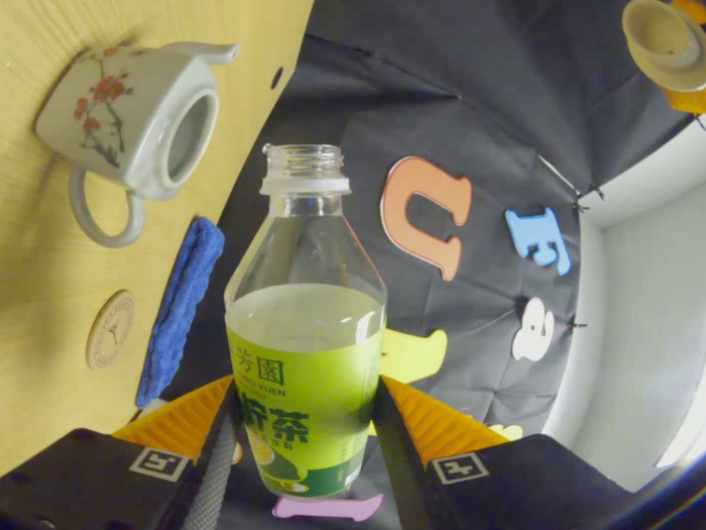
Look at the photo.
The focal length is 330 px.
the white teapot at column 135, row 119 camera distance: 0.084 metres
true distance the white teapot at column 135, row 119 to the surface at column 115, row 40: 0.099 metres
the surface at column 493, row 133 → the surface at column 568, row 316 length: 0.935 metres
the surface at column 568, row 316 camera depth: 1.193 metres
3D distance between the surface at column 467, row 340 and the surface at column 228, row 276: 0.682 metres
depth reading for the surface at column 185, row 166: 0.137 metres
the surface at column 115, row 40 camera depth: 0.099 metres
